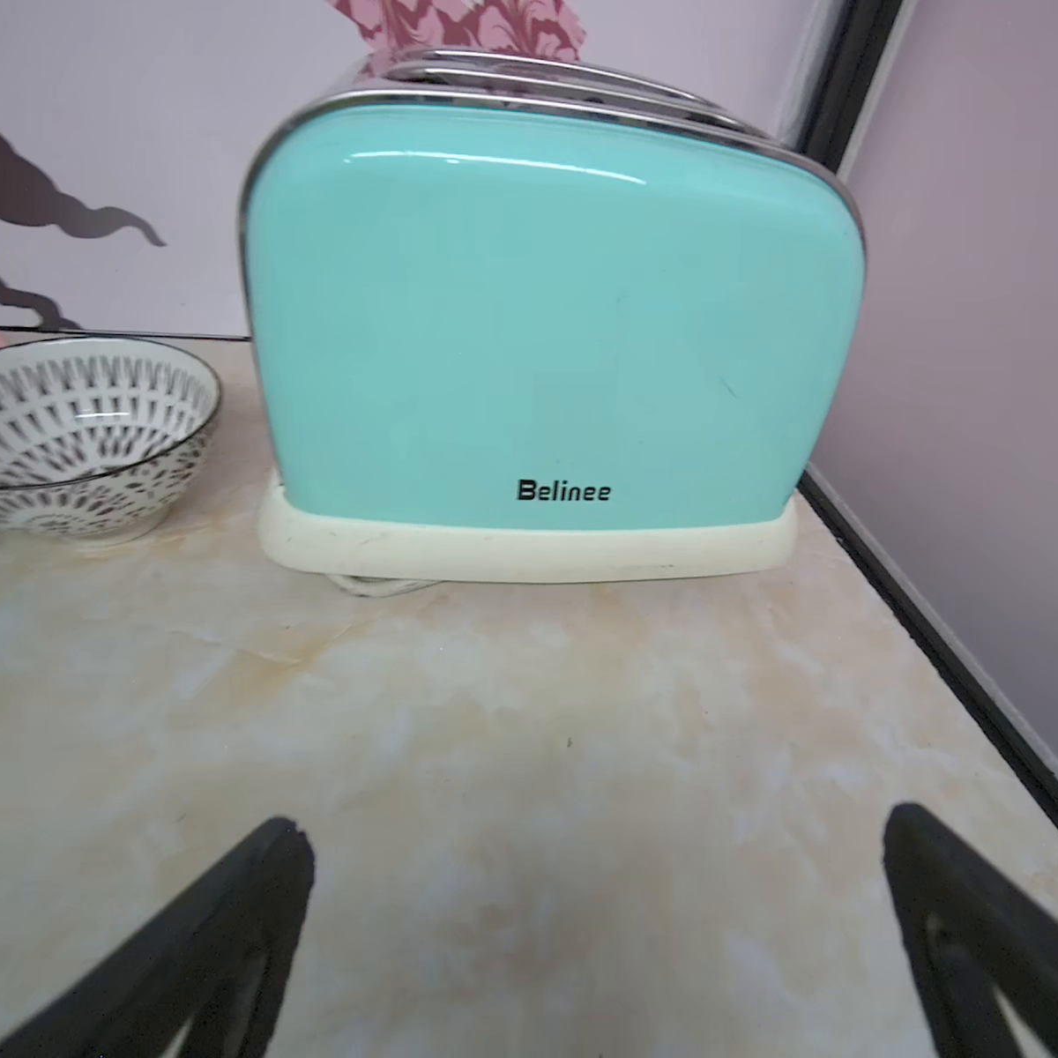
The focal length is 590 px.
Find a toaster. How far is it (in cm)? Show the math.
Location: (555, 273)
Edge pixels: (248, 312), (855, 320)
Size in pixels = sqrt((855 - 248)**2 + (320 - 312)**2) = 607 px
True size ~ 23.8 cm
Distance from the camera = focal length * true size / size in pixels = 590 * 23.8 / 607 = 23.1 cm
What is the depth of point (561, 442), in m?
0.252
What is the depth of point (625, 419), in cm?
24.9
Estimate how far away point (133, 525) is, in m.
0.271
